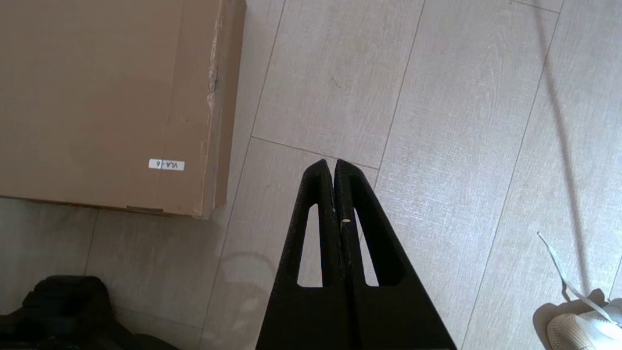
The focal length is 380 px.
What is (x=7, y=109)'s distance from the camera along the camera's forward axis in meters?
0.43

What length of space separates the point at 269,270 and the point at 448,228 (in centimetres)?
28.8

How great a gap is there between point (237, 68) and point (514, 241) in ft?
1.67

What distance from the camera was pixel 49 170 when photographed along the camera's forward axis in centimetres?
42.4

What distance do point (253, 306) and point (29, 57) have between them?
447 mm

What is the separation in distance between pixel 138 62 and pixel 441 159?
1.459ft

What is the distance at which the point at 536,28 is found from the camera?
1.930 ft

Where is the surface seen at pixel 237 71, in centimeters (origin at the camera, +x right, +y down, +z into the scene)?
(-11.1, -15.7, 56.8)

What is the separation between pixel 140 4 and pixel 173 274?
15.11 inches

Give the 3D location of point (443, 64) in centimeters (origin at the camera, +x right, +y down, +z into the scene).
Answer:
(20.3, -17.0, 58.4)

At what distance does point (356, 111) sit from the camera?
58.2cm

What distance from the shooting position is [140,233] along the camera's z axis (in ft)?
1.89

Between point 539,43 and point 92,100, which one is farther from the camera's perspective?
point 539,43

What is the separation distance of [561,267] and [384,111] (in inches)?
14.67

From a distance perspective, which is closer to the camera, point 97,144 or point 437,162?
point 97,144

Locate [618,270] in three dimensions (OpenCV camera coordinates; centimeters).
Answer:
(48.1, 15.0, 58.9)

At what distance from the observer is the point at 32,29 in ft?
1.42

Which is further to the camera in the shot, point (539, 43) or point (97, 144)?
point (539, 43)

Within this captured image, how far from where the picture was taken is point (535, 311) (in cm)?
58.9

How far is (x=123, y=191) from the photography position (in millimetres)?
422

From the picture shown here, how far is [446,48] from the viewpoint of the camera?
0.58m
